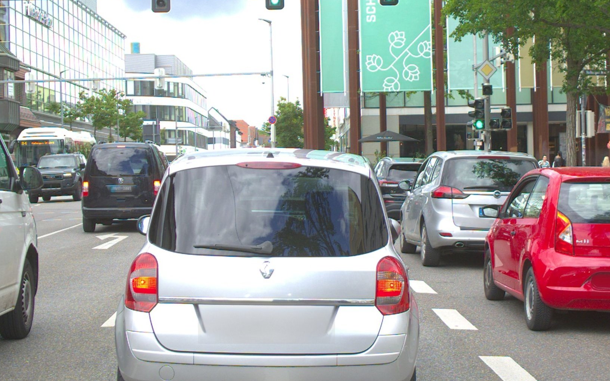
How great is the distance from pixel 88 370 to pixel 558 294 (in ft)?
13.7

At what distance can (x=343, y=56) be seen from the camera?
6474cm

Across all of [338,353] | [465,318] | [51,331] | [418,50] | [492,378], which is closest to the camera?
[338,353]

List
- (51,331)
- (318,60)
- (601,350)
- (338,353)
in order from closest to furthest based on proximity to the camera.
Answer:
1. (338,353)
2. (601,350)
3. (51,331)
4. (318,60)

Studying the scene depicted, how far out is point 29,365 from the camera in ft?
30.7

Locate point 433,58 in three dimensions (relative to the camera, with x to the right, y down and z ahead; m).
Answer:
(6.46, -6.59, 64.79)

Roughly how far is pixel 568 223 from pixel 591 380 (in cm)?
252

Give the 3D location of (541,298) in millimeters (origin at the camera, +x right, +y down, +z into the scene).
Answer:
(2092, 950, 11389)

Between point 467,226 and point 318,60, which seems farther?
point 318,60

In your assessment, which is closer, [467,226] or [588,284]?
[588,284]

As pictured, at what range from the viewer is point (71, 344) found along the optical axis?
34.3ft

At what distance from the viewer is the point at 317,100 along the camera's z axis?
2779 inches

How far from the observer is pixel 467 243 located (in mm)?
17423

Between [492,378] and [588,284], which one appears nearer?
[492,378]

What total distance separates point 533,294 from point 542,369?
2.36 metres

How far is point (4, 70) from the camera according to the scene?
7262 centimetres

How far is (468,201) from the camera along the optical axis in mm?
17465

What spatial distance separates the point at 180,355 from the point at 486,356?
3.98 m

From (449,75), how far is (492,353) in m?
55.2

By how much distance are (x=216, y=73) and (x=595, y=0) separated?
44.8m

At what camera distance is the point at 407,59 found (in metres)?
64.7

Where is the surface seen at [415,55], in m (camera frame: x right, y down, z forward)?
(5.58, -6.74, 64.72)

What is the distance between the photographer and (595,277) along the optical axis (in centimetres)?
1095
